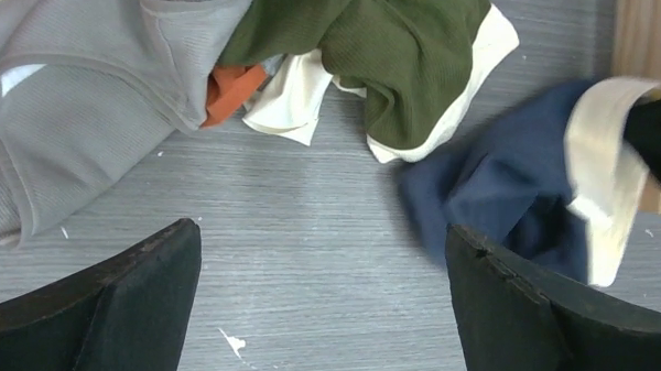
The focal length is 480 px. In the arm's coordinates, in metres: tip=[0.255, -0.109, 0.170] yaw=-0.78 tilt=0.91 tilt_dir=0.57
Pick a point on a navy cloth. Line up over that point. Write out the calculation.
Navy cloth: pixel (489, 186)
Spot straight below the gripper: (255, 202)
Gap right in the picture ≈ 0.141 m
Gap up in the picture ≈ 0.011 m
Picture right, in the arm's axes = (cos(yaw), sin(yaw)) = (cos(-0.78), sin(-0.78)) = (0.711, -0.703)
Picture up, in the arm's axes = (-sin(yaw), cos(yaw)) = (0.703, 0.711)
Move = gap right × picture right + gap up × picture up = 0.141 × (0.711, -0.703) + 0.011 × (0.703, 0.711) = (0.108, -0.091) m
Target = tip + move = (0.255, -0.109) + (0.108, -0.091) = (0.363, -0.200) m
Length of the move = √(0.108² + (-0.091)²) = 0.141 m
Lined up to begin with (within 0.02 m)? 0.141 ≥ 0.02, so no
